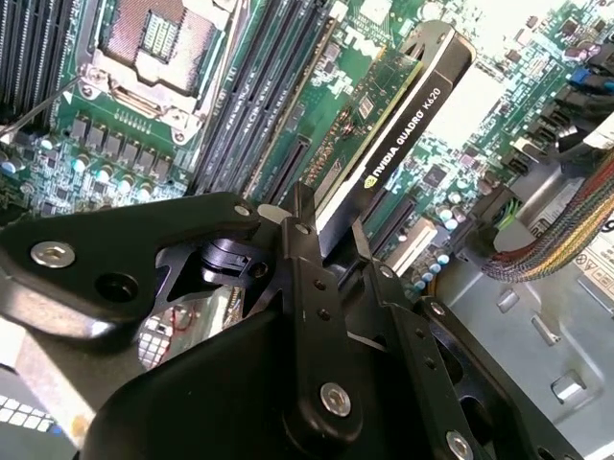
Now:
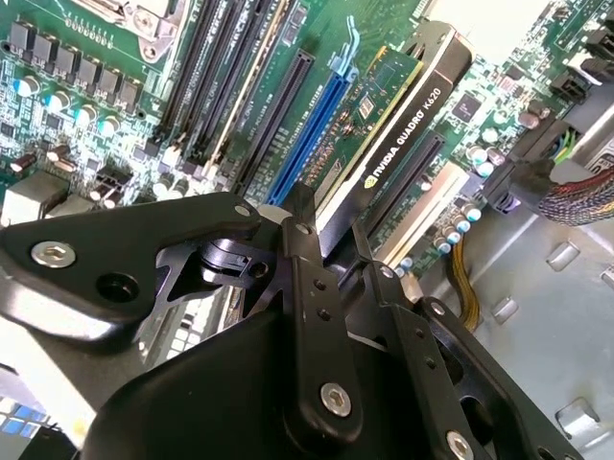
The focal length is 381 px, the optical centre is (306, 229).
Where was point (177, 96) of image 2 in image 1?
[201, 169]
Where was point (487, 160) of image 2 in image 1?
[452, 217]
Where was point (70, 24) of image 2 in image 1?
[118, 117]
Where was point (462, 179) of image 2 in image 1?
[432, 233]
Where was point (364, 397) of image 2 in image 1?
on the gripper
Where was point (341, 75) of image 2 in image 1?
hidden
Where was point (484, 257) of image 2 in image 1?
[454, 292]
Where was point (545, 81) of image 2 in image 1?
[497, 157]
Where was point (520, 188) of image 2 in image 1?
[470, 251]
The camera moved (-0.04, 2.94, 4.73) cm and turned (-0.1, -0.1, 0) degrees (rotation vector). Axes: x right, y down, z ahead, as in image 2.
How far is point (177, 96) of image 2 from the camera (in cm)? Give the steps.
Match in image 1: (201, 169)
Lens distortion: small
With the camera's turn undone = (201, 169) rotated by (0.1, 0.1, 0) degrees = (202, 168)
Disparity in y = 168 - 96 = 72 px
Pixels from centre = 168 - 229 = -61 px
Depth = (focal length * move down - pixels from centre * move ahead) / disparity = (381 * 2.94 - (-61) * 4.73) / 72 = (1120.14 - (-288.53)) / 72 = 1408.67 / 72 = 19.6 cm
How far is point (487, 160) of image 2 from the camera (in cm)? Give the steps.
Match in image 1: (452, 217)
Lens distortion: small
With the camera's turn undone = (452, 217) rotated by (0.1, 0.1, 0) degrees = (453, 216)
Disparity in y = 216 - 160 = 56 px
Pixels from centre = 216 - 229 = -13 px
Depth = (focal length * move down - pixels from centre * move ahead) / disparity = (381 * 2.94 - (-13) * 4.73) / 56 = (1120.14 - (-61.49)) / 56 = 1181.63 / 56 = 21.1 cm
